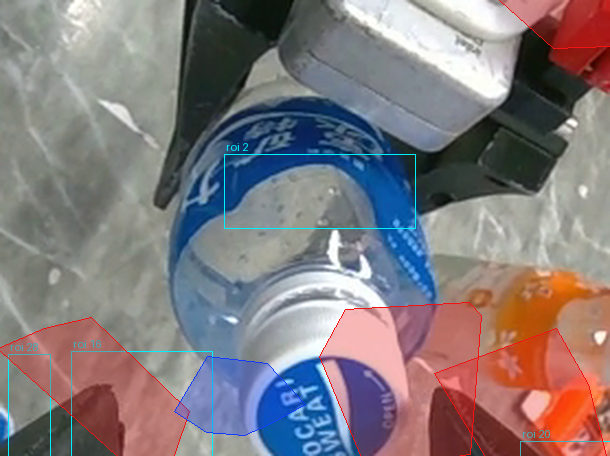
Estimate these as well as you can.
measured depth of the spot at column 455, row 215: 57.6cm
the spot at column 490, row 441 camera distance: 11.1cm
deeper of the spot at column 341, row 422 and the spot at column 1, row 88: The spot at column 1, row 88
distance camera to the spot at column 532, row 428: 63.9cm
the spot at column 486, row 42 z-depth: 16.8cm
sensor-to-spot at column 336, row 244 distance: 18.1cm
